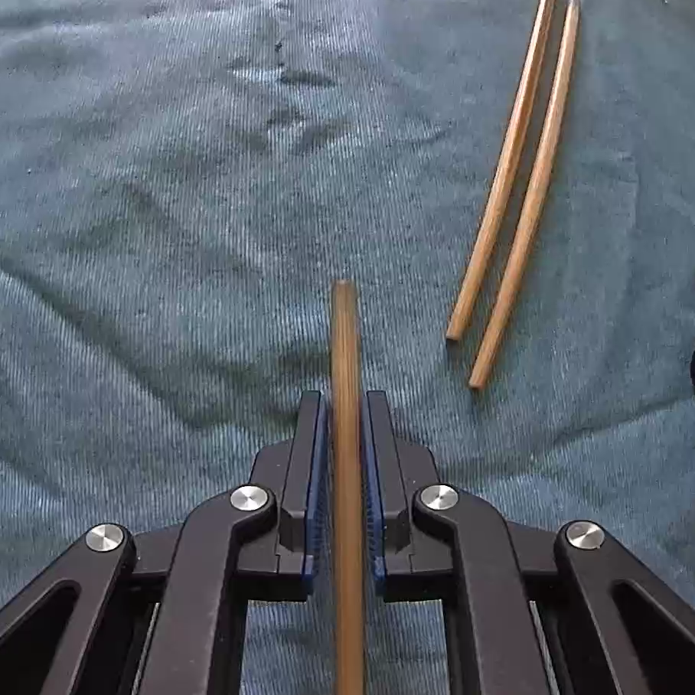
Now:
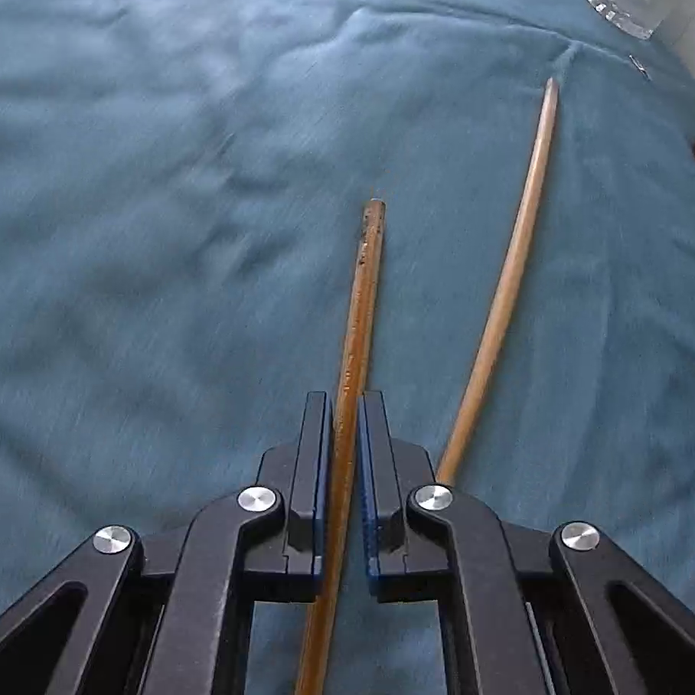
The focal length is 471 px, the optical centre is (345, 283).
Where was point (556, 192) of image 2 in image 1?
[581, 91]
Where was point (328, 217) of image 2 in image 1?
[375, 104]
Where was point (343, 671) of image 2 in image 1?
hidden
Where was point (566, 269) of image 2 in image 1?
[594, 158]
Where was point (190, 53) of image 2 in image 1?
out of view
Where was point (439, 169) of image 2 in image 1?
[473, 66]
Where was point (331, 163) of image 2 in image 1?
[375, 60]
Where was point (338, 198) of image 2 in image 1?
[383, 88]
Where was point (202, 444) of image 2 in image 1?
[268, 300]
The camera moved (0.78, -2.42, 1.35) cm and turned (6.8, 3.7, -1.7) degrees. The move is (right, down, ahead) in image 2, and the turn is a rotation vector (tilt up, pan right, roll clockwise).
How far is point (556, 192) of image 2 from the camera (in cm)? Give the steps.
Same point in image 1: (581, 91)
Lens distortion: too large to triangulate
Depth by eye ≈ 19.5 cm
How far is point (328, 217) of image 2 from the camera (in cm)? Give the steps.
Same point in image 1: (375, 104)
Lens distortion: too large to triangulate
Depth by eye ≈ 16.1 cm
